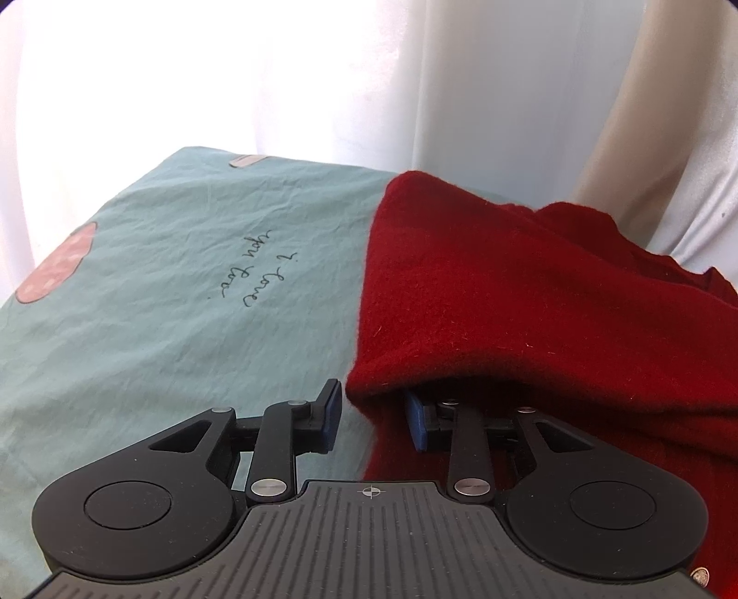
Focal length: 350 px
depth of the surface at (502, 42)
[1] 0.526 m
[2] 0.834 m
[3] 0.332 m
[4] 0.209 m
4
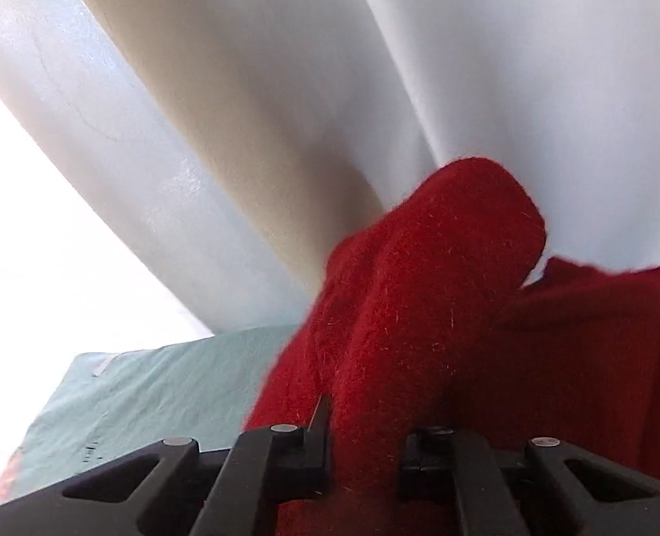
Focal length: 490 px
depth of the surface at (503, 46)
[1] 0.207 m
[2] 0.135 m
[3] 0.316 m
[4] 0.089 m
1
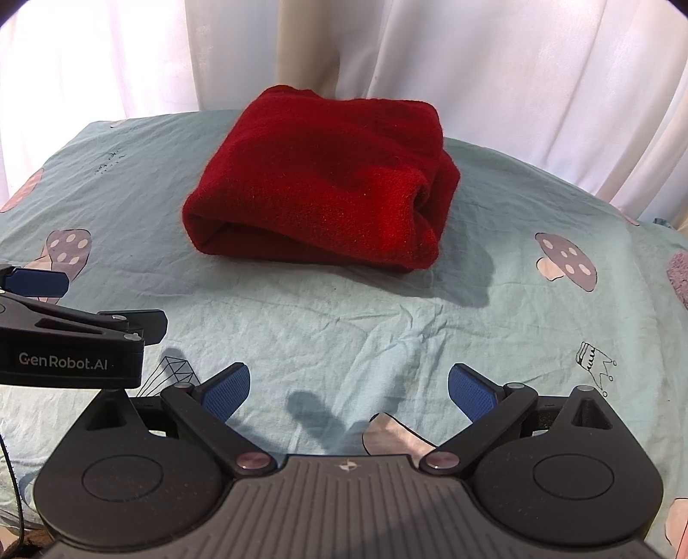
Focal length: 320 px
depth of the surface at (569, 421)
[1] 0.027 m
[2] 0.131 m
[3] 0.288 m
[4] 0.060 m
4
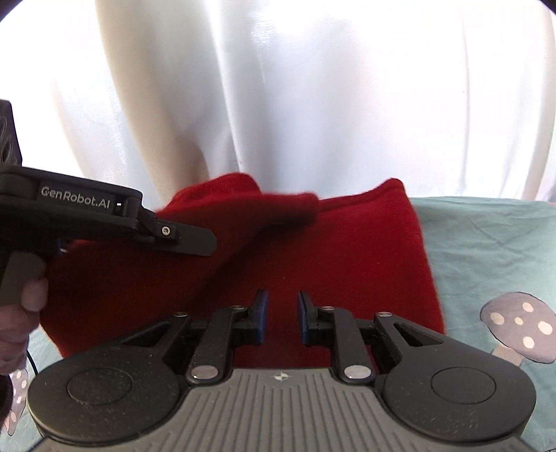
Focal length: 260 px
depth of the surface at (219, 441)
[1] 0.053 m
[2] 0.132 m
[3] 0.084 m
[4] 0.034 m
4
